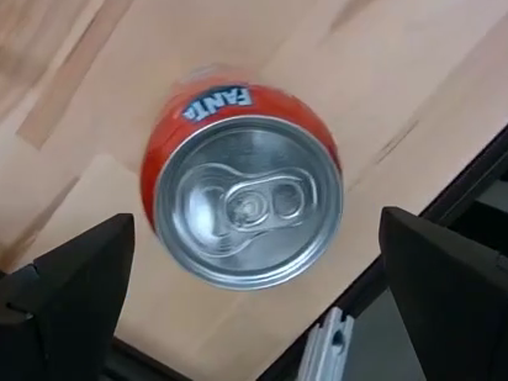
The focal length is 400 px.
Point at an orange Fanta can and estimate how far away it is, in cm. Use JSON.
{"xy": [242, 189], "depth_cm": 11.2}
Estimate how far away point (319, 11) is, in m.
0.21
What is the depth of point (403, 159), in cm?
24.3
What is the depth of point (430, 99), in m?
0.23
